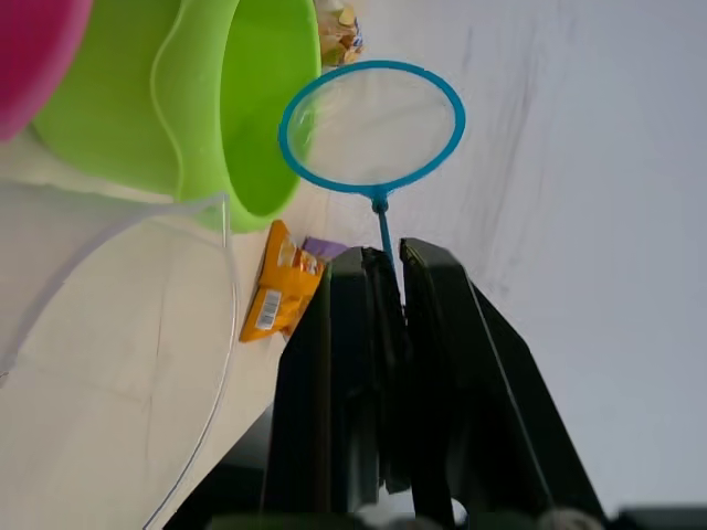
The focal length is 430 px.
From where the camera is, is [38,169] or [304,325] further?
[38,169]

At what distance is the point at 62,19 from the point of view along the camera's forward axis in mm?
97

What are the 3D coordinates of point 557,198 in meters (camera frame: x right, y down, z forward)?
(0.303, -0.095, 0.641)

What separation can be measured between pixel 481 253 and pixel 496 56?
286 millimetres

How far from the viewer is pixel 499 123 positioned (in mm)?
633

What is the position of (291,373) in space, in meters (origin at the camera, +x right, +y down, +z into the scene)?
(-0.009, 0.016, 0.062)

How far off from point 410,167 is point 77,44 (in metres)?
0.11

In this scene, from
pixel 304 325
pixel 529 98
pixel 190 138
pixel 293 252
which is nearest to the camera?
pixel 304 325

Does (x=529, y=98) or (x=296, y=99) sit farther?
(x=529, y=98)

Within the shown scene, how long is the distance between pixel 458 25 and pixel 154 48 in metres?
0.57

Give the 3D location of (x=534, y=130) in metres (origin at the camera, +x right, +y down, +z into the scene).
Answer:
(0.265, -0.193, 0.632)

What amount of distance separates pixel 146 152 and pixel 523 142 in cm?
59.5

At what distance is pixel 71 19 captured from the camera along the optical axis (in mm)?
98

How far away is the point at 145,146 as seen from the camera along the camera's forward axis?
0.508ft

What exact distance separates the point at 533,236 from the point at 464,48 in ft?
0.96

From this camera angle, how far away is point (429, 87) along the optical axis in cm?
19.3

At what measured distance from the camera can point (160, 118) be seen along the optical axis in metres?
0.15

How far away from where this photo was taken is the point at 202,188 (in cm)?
16.5

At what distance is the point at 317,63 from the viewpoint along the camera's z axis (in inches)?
9.36

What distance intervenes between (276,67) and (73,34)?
149mm

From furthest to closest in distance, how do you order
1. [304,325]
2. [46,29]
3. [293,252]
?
[293,252] > [46,29] > [304,325]

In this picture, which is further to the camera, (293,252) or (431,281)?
(293,252)

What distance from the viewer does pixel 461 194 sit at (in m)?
0.65
